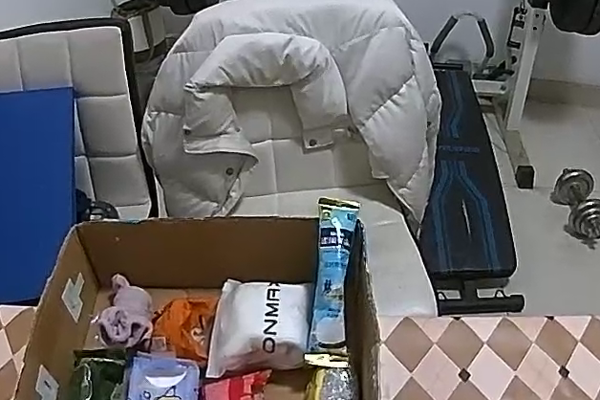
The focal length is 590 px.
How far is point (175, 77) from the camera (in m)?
1.015
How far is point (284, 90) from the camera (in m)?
1.083
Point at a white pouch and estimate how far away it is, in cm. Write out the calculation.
Location: (264, 318)
Opposite edges: (257, 369), (262, 283)
Span in the image = √((262 - 257)² + (369 - 283)²) = 86 px
Physical span ≈ 8.9 cm
Depth = focal length · physical span / span in the image = 590 · 8.9 / 86 = 61.1 cm
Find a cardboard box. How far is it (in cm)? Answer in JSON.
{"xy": [168, 256], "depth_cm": 63.3}
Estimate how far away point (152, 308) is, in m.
0.635
